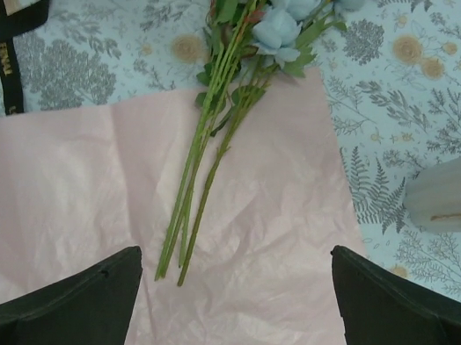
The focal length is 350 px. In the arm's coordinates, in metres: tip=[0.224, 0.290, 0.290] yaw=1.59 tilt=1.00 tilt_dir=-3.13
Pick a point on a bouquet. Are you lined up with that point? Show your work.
Bouquet: pixel (260, 36)
Going straight down, the gripper lands at: (235, 252)
Error right in the image ≈ 0.026 m
Error up in the image ≈ 0.234 m
Image right, in the arm's axes = (cos(yaw), sin(yaw)) = (cos(1.59), sin(1.59)) = (-0.019, 1.000)
Image up, in the arm's axes = (-sin(yaw), cos(yaw)) = (-1.000, -0.019)
Move = error right × image right + error up × image up = 0.026 × (-0.019, 1.000) + 0.234 × (-1.000, -0.019) = (-0.234, 0.022) m
Target = tip + move = (0.224, 0.290) + (-0.234, 0.022) = (-0.010, 0.312) m
Distance to move = √((-0.234)² + 0.022²) = 0.235 m
Lined up (within 0.02 m)? 0.235 ≥ 0.02, so no
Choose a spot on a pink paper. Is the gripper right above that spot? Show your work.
Pink paper: pixel (63, 188)
Going straight down, the gripper lands at: (235, 252)
Error right in the image ≈ -0.211 m
Error up in the image ≈ 0.078 m
Image right, in the arm's axes = (cos(yaw), sin(yaw)) = (cos(1.59), sin(1.59)) = (-0.019, 1.000)
Image up, in the arm's axes = (-sin(yaw), cos(yaw)) = (-1.000, -0.019)
Move = error right × image right + error up × image up = -0.211 × (-0.019, 1.000) + 0.078 × (-1.000, -0.019) = (-0.074, -0.212) m
Target = tip + move = (0.224, 0.290) + (-0.074, -0.212) = (0.150, 0.078) m
Distance to move = √((-0.074)² + (-0.212)²) = 0.225 m
Lined up (within 0.02 m)? 0.225 ≥ 0.02, so no
